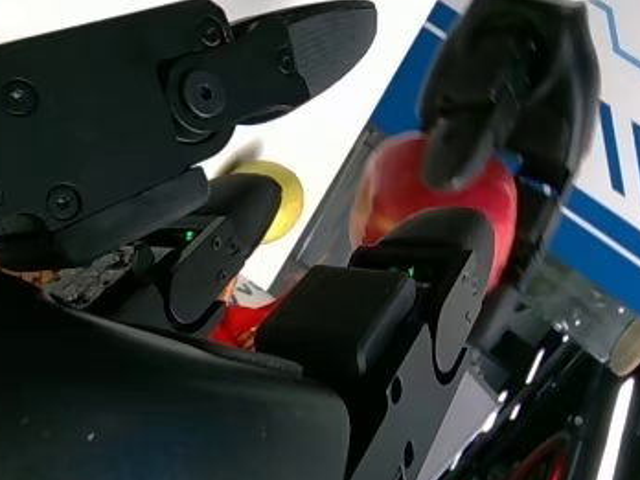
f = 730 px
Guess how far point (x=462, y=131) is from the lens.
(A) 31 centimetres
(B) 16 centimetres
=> A
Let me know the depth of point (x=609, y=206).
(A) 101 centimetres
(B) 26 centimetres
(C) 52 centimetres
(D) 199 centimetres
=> A
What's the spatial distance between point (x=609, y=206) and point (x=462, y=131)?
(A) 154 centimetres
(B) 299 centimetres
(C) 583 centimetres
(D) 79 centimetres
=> D
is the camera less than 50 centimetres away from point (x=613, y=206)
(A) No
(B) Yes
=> A
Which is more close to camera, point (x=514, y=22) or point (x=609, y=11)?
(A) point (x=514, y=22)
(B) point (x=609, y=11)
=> A
